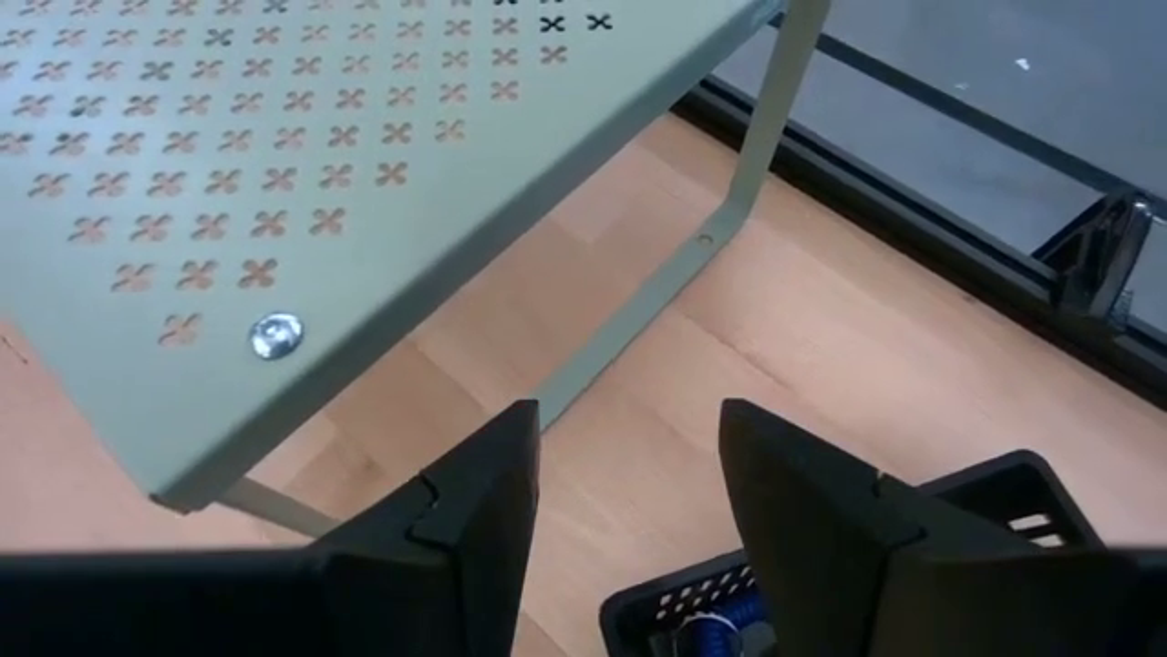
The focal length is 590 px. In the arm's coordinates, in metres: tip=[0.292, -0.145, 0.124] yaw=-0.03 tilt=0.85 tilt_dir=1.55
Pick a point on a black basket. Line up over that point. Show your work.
Black basket: pixel (1007, 490)
Spot straight below the gripper: (613, 540)
Error right in the picture ≈ 0.134 m
Error up in the picture ≈ 0.010 m
Picture right, in the arm's axes = (cos(yaw), sin(yaw)) = (cos(-0.03), sin(-0.03)) = (1.000, -0.030)
Picture up, in the arm's axes = (-sin(yaw), cos(yaw)) = (0.030, 1.000)
Move = error right * picture right + error up * picture up = 0.134 * (1.000, -0.030) + 0.010 * (0.030, 1.000) = (0.134, 0.006) m
Target = tip + move = (0.292, -0.145) + (0.134, 0.006) = (0.426, -0.139) m
Distance to move = sqrt(0.134^2 + 0.006^2) = 0.134 m
Lined up to begin with (within 0.02 m)? 0.134 >= 0.02, so no
